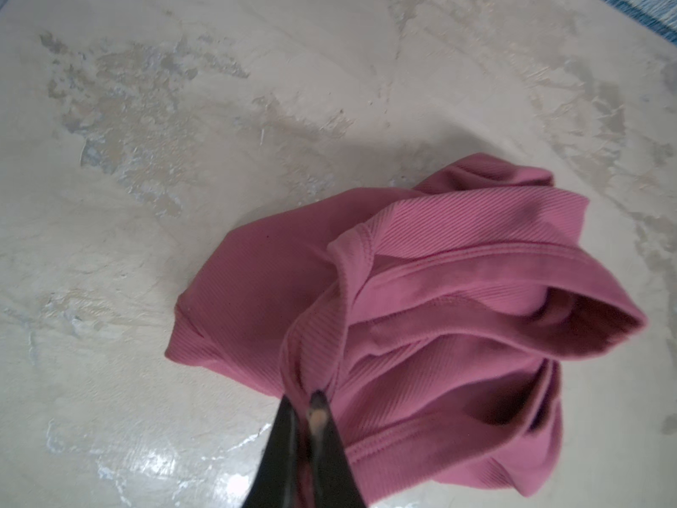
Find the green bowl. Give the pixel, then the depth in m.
I can't tell, because I don't see any green bowl.
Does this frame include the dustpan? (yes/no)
No
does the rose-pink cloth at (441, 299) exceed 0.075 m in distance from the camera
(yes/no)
Yes
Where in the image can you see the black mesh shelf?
The camera can't see the black mesh shelf from here.
